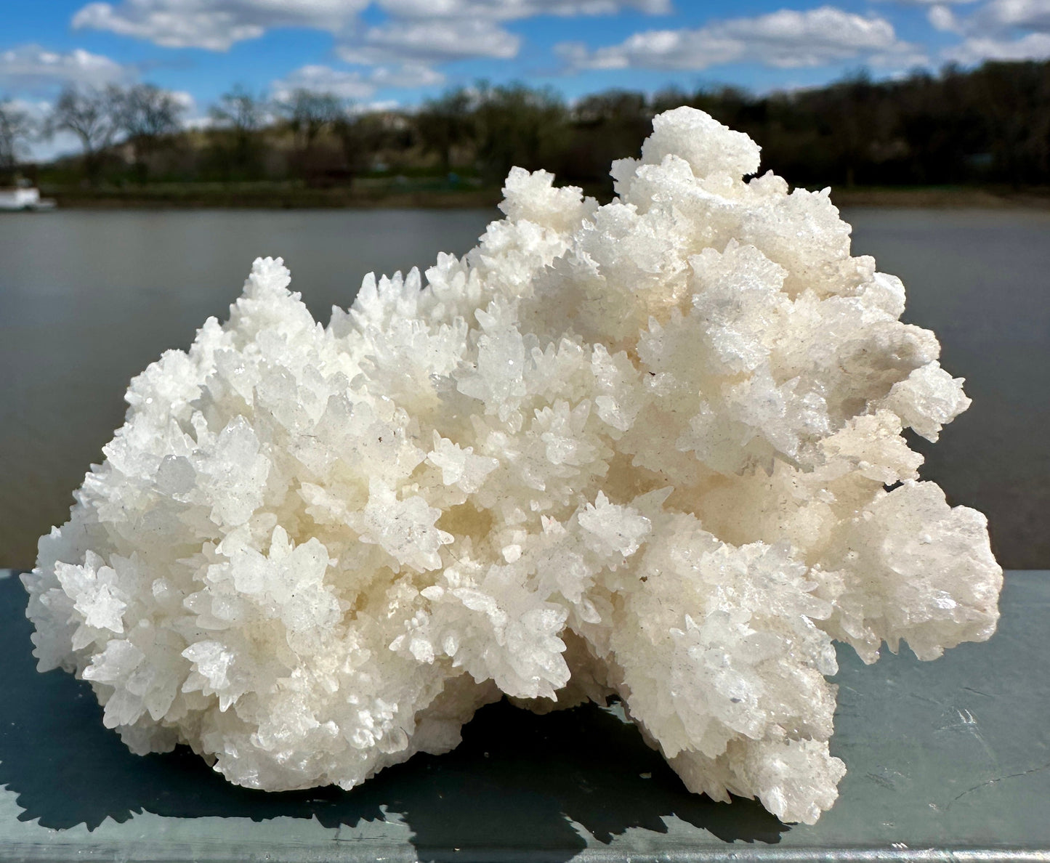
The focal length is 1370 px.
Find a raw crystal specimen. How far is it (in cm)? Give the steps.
Location: (531, 497)
Edge pixels: (32, 601), (965, 402)
Apparent size = sqrt((965 - 32)^2 + (601 - 402)^2) = 954 px
Actual size: about 12.2 cm
Distance = focal length * actual size / apparent size = 1370 * 12.2 / 954 = 17.5 cm
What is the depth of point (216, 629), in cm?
16.7
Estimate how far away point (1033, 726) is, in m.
0.196
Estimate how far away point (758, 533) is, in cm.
18.4
